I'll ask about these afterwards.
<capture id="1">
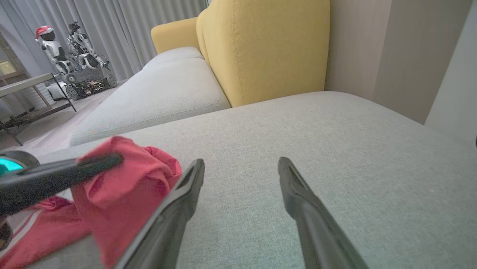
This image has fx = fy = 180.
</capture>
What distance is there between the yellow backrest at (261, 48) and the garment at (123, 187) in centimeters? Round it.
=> Close to 48 centimeters.
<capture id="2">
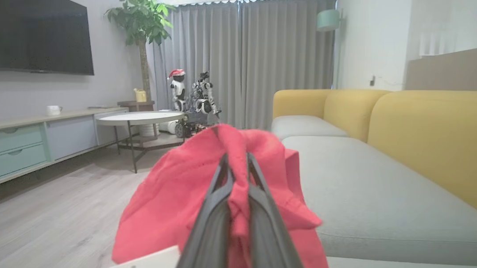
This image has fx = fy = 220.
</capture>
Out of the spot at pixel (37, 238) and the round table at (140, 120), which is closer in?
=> Pretty sure it's the spot at pixel (37, 238).
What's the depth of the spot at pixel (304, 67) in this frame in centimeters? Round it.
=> 352 centimeters.
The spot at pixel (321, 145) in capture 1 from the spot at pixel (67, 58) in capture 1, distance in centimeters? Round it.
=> Close to 402 centimeters.
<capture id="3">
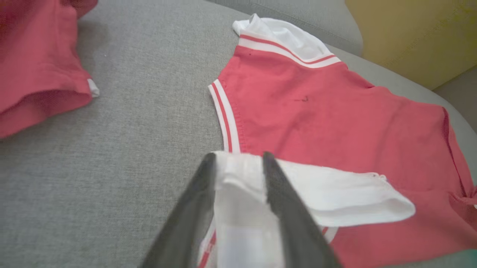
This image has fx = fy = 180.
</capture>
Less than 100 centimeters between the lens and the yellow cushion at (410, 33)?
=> Yes.
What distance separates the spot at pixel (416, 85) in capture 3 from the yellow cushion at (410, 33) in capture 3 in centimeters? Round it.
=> About 18 centimeters, straight-line.
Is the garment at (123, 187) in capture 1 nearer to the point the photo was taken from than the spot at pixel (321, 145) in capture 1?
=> Yes.
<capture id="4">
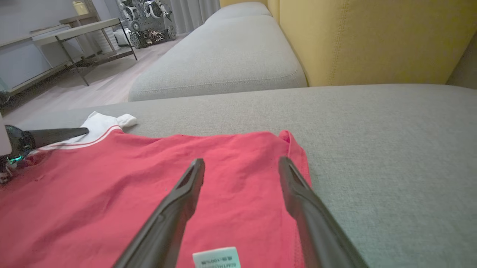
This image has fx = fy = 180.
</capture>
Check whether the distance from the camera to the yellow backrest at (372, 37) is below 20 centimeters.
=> No.
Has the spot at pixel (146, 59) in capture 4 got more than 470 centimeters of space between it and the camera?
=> No.
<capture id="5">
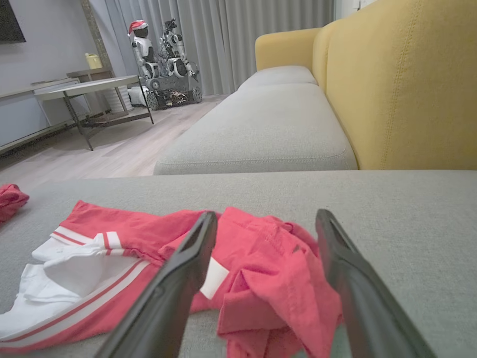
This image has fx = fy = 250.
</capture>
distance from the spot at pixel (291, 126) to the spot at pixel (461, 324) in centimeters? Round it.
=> ~62 centimeters
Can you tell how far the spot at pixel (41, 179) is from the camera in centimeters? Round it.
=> Its depth is about 170 centimeters.
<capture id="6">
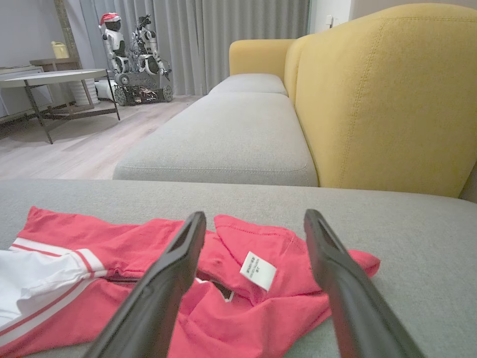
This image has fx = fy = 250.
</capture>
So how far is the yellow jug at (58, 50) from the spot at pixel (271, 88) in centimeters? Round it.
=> approx 242 centimeters
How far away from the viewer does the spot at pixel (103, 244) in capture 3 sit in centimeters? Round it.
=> The camera is 10 centimeters from the spot at pixel (103, 244) in capture 3.
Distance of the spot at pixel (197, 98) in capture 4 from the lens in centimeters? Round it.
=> Approximately 37 centimeters.
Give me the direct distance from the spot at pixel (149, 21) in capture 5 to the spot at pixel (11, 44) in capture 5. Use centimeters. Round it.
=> Somewhere around 172 centimeters.
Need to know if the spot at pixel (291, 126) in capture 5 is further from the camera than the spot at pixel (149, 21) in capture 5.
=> No.
